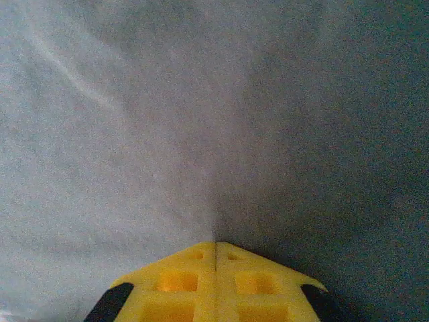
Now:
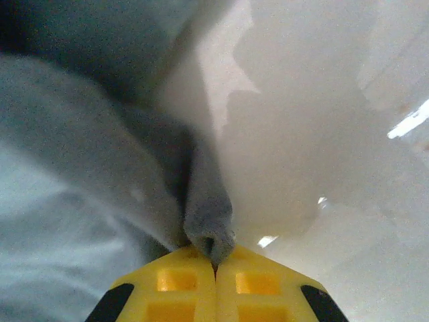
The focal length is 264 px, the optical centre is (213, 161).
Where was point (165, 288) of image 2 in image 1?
moved
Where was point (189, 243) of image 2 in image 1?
moved
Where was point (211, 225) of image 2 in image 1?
moved
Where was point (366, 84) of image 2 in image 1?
out of view
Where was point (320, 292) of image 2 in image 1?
on the gripper
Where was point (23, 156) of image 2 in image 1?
out of view
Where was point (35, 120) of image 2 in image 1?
out of view
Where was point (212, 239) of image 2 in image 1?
moved
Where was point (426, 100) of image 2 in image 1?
out of view
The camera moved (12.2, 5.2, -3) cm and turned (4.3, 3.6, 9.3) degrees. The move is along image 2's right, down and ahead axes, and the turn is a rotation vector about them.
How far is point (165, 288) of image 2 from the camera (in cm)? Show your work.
In image 1: it moved, so can't triangulate
Estimated depth ≈ 7.2 cm
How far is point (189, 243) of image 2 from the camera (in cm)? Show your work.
In image 1: it moved, so can't triangulate
Estimated depth ≈ 9.1 cm
